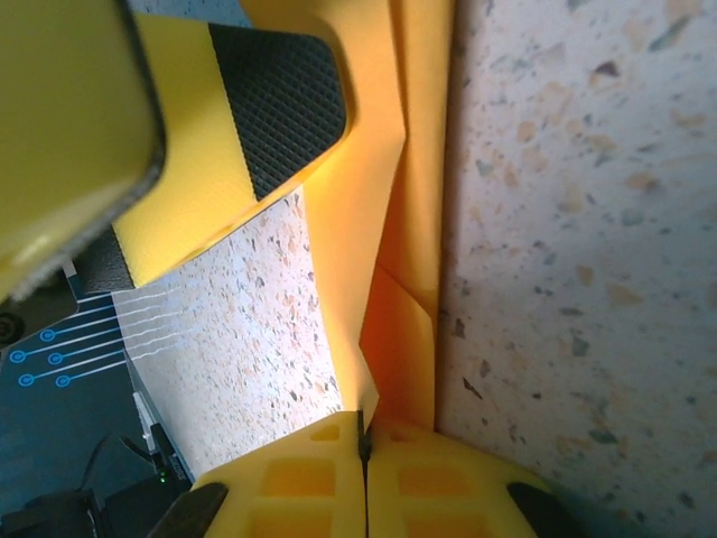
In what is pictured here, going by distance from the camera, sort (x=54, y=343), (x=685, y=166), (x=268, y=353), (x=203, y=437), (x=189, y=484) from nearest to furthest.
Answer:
(x=685, y=166), (x=268, y=353), (x=203, y=437), (x=189, y=484), (x=54, y=343)

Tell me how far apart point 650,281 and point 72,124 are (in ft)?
0.17

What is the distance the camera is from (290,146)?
0.07 meters

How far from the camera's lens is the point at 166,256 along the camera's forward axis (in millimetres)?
90

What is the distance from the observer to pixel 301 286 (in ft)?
0.37

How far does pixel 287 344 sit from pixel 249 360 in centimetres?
4.2

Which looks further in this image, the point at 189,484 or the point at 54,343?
the point at 54,343

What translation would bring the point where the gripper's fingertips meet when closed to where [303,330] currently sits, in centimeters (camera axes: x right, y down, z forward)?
(-1.7, -1.9, 2.6)

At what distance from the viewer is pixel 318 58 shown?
0.07 m

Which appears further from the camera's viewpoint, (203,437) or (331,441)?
(203,437)

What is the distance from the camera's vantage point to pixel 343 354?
0.10 meters

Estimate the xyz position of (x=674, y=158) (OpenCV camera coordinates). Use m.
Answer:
(0.030, -0.011, 0.041)

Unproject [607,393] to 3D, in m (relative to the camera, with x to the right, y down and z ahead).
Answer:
(0.030, 0.015, 0.053)

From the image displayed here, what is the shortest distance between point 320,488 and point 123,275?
63 millimetres

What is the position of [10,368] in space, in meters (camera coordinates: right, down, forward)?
(-0.481, 0.130, 0.597)

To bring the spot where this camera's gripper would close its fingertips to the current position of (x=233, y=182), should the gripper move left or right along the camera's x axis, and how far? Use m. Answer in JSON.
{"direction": "left", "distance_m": 0.024}

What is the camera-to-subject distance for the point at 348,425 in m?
0.08

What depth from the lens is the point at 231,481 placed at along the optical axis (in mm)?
64

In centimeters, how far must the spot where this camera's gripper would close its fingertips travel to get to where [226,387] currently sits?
12.7

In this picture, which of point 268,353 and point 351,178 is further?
point 268,353

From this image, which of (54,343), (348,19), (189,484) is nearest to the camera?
(348,19)

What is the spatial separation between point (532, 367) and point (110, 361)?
2.422 feet

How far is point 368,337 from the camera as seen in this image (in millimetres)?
86

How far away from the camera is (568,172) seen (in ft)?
0.16

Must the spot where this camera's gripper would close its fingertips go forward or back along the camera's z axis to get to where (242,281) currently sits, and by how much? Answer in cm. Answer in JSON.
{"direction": "forward", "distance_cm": 5.6}

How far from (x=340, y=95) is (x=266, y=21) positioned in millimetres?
24
